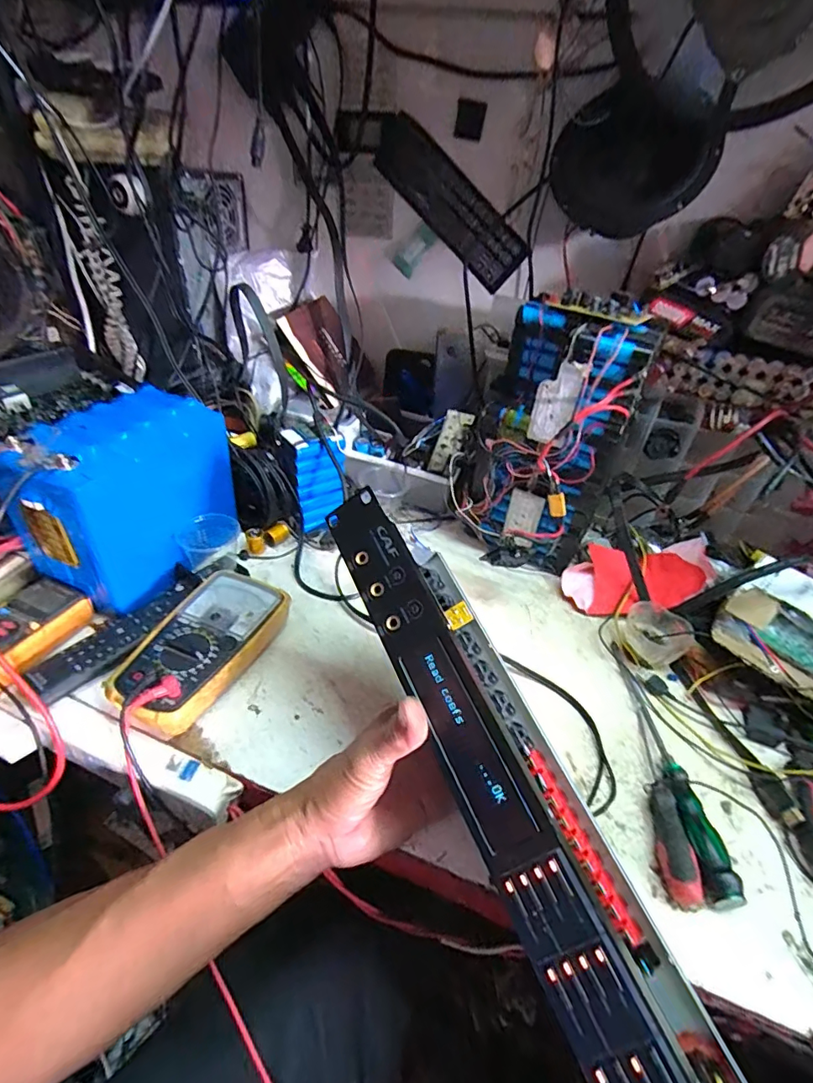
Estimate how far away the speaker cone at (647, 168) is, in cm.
49.8
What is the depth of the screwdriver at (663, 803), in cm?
41.0
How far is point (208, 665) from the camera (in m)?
0.427
